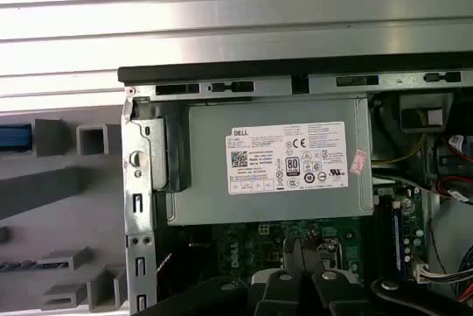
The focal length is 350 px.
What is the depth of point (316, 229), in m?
0.36
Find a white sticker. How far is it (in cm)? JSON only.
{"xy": [302, 156], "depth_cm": 22.3}
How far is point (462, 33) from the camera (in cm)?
38.8
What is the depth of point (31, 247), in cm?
36.5
